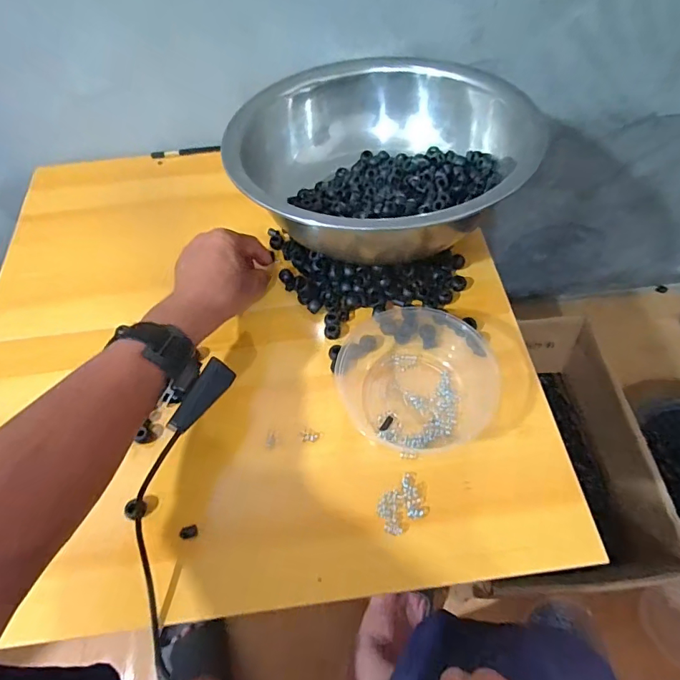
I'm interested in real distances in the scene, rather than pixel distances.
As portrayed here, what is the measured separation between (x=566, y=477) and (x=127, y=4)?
2.754ft

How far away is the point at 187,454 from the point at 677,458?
2.792ft

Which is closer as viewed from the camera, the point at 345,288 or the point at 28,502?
the point at 28,502

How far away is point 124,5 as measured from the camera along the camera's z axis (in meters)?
0.66

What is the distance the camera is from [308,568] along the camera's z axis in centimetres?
37.1

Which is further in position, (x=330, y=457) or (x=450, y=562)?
(x=330, y=457)

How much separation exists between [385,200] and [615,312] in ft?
2.59

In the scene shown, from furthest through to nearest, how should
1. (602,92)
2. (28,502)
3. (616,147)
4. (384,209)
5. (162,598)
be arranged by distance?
1. (616,147)
2. (602,92)
3. (384,209)
4. (162,598)
5. (28,502)

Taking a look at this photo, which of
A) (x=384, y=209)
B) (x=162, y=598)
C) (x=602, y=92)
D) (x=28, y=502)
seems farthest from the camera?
(x=602, y=92)

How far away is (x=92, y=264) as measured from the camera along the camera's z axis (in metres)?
0.56

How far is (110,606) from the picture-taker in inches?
14.93

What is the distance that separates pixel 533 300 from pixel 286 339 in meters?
0.72

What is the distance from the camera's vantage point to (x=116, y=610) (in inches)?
14.94

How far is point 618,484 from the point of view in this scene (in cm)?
71.2

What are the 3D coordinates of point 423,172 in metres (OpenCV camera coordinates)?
(0.098, -0.197, 0.531)

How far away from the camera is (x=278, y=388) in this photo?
0.45 metres

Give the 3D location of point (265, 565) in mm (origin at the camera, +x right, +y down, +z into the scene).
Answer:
(-62, 188, 377)

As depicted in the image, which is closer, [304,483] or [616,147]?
[304,483]

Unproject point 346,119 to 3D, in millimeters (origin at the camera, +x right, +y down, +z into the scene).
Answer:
(9, -277, 569)

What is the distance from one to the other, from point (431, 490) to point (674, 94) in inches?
25.03

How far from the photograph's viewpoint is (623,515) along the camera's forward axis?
68.6 cm

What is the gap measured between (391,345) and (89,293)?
37.2 cm

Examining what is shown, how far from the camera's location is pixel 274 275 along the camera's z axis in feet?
1.71
